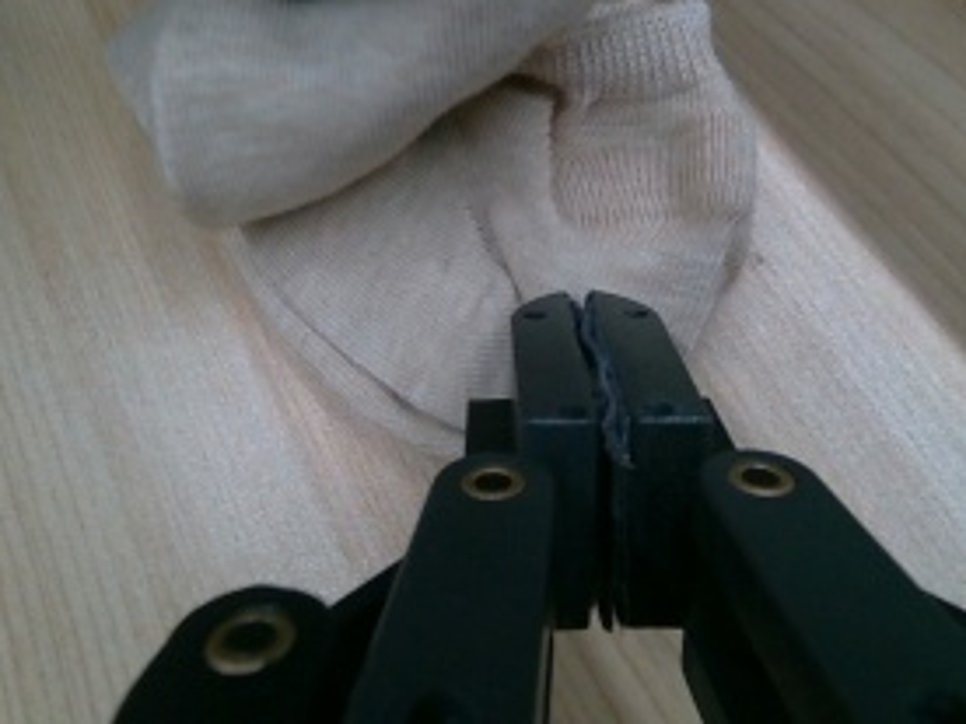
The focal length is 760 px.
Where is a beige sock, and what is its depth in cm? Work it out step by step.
Position in the image: (572, 190)
Edge pixels: (323, 377), (746, 111)
Size in the image = sqrt((746 - 323)^2 + (377 - 111)^2) = 500 px
Physical size: about 7.3 cm
Depth = focal length * physical size / size in the image = 760 * 7.3 / 500 = 11.1 cm
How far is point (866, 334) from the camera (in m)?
0.11
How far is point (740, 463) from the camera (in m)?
0.07
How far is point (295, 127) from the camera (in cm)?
9.1
